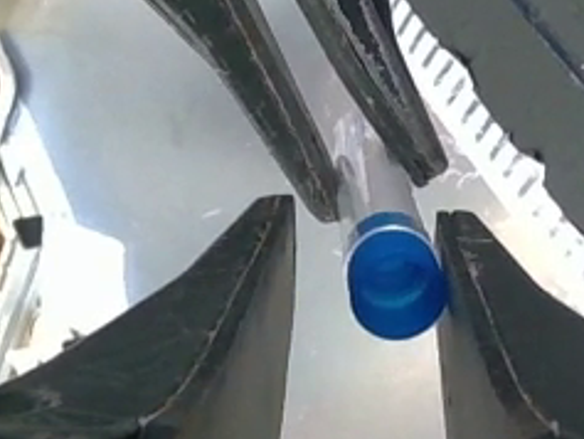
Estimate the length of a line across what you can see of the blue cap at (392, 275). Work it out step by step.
Physical span ≈ 1.7 cm
Endpoints: (372, 216), (413, 337)
Span in the image = sqrt((413 - 372)^2 + (337 - 216)^2) = 128 px
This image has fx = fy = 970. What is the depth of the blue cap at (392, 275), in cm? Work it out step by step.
Distance = focal length * physical span / span in the image = 970 * 1.7 / 128 = 12.9 cm
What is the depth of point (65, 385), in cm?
7.6
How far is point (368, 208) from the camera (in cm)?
14.5
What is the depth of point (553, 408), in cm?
7.1
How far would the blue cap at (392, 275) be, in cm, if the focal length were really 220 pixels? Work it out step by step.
Distance = focal length * physical span / span in the image = 220 * 1.7 / 128 = 2.9 cm
